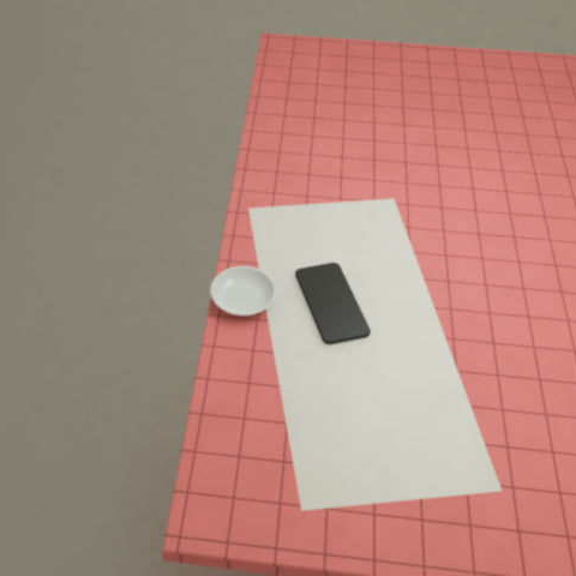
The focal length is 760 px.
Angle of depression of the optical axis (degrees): 48°
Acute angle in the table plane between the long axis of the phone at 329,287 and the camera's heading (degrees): 21°
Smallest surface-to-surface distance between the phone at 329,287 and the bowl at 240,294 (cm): 4 centimetres
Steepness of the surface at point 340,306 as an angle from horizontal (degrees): 0°
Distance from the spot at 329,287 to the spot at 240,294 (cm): 13 centimetres
